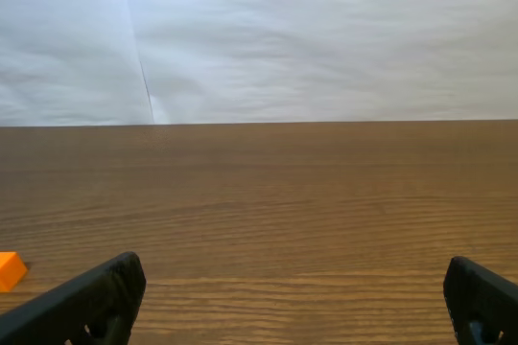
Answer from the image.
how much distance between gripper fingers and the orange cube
approximately 33.6 cm

